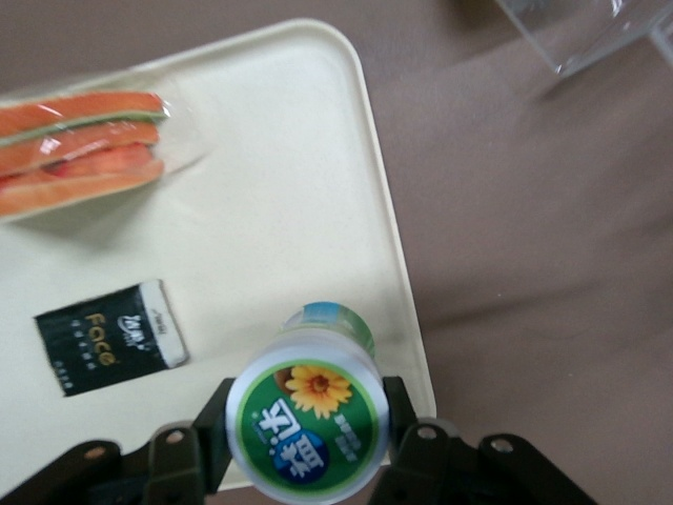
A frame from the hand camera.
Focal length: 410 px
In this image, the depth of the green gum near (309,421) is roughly 12.8 centimetres.
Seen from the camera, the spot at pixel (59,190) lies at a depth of 19.0 centimetres.
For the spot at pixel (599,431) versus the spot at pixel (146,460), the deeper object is the spot at pixel (599,431).
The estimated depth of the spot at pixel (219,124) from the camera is 24.4 centimetres.
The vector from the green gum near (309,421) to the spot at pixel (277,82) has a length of 19.1 centimetres.
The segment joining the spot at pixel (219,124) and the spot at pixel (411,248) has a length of 13.8 centimetres.
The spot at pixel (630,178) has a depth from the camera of 22.8 centimetres.
